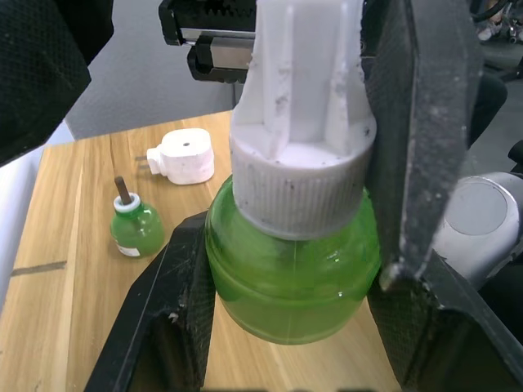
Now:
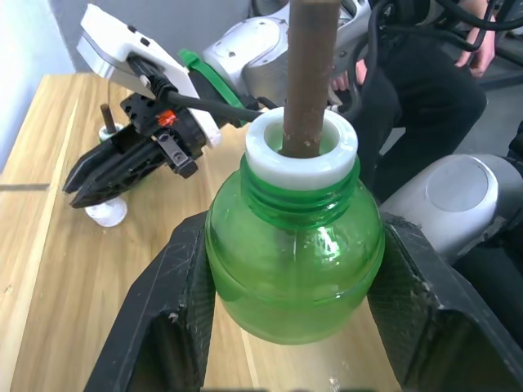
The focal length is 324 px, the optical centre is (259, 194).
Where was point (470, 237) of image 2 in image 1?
[498, 258]
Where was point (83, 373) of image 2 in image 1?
out of view
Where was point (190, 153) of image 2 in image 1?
hidden
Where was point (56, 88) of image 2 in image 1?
[60, 157]
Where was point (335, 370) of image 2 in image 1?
out of view
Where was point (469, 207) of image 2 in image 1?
[492, 229]
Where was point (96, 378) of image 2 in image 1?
on the gripper
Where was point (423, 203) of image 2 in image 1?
[443, 229]
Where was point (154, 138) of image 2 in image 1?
moved
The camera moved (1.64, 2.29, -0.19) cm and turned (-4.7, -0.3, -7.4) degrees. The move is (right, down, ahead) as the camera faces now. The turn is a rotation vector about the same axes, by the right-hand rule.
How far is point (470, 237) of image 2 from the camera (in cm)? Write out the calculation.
Same point in image 1: (498, 258)
Lens distortion: too large to triangulate
Depth: about 29.4 cm
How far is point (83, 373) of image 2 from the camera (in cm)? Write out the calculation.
Same point in image 1: out of view, so can't triangulate
Depth: about 18.7 cm
